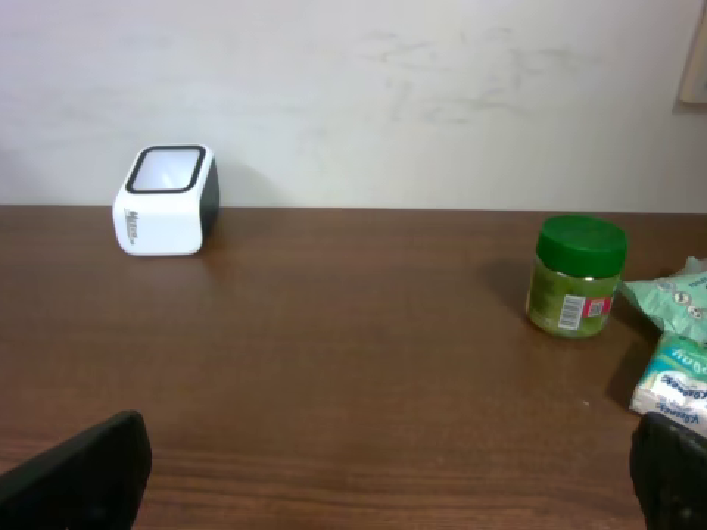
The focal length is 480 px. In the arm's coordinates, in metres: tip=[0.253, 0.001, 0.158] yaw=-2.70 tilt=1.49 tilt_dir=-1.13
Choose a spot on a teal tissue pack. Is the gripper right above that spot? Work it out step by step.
Teal tissue pack: pixel (685, 384)
Going straight down, the gripper lands: below the image
Offset right in the image ≈ 0.194 m
Offset up in the image ≈ 0.165 m
Image right, in the arm's axes = (cos(yaw), sin(yaw)) = (cos(-2.70), sin(-2.70)) = (-0.904, -0.427)
Image up, in the arm's axes = (-sin(yaw), cos(yaw)) = (0.427, -0.904)
Move = offset right × image right + offset up × image up = 0.194 × (-0.904, -0.427) + 0.165 × (0.427, -0.904) = (-0.105, -0.232) m
New position = tip + move = (0.253, 0.001) + (-0.105, -0.232) = (0.148, -0.231) m
Length of the move = √((-0.105)² + (-0.232)²) = 0.255 m
Lined up (within 0.02 m)? 0.255 ≥ 0.02, so no
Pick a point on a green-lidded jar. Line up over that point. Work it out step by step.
Green-lidded jar: pixel (575, 277)
Going straight down, the gripper lands: below the image
Offset right in the image ≈ 0.143 m
Offset up in the image ≈ 0.244 m
Image right, in the arm's axes = (cos(yaw), sin(yaw)) = (cos(-2.70), sin(-2.70)) = (-0.904, -0.427)
Image up, in the arm's axes = (-sin(yaw), cos(yaw)) = (0.427, -0.904)
Move = offset right × image right + offset up × image up = 0.143 × (-0.904, -0.427) + 0.244 × (0.427, -0.904) = (-0.025, -0.282) m
New position = tip + move = (0.253, 0.001) + (-0.025, -0.282) = (0.228, -0.281) m
Length of the move = √((-0.025)² + (-0.282)²) = 0.283 m
Lined up before the move (within 0.02 m)? 0.283 ≥ 0.02, so no
